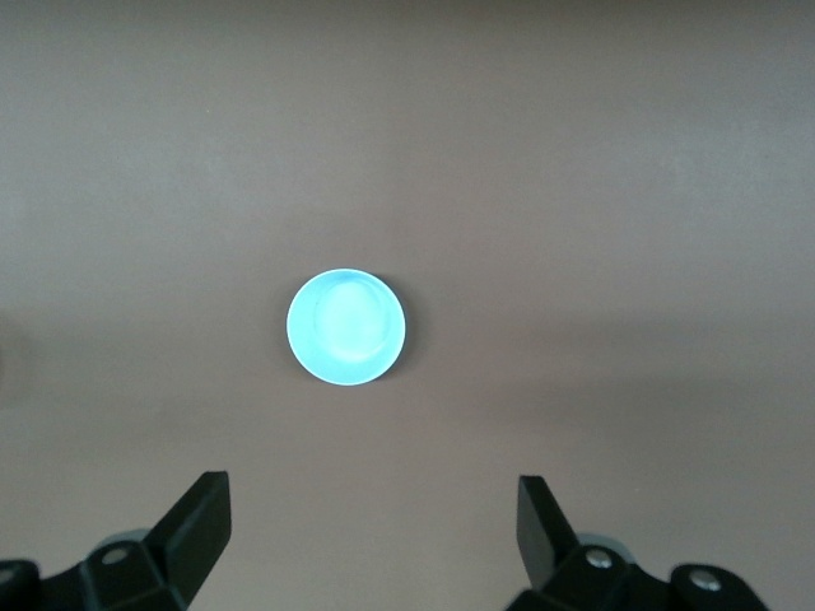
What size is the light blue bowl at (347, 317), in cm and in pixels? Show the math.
Physical span ~ 12.0 cm
Edges: (287, 327), (404, 327)
Span in the image = 404 - 287 = 117 px
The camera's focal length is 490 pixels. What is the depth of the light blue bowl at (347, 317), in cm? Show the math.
Depth = focal length * physical span / span in the image = 490 * 12.0 / 117 = 50.3 cm
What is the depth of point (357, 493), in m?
0.567
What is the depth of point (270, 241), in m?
0.528
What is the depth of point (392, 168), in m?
0.514
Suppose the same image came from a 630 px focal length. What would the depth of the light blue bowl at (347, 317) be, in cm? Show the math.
Depth = focal length * physical span / span in the image = 630 * 12.0 / 117 = 64.6 cm
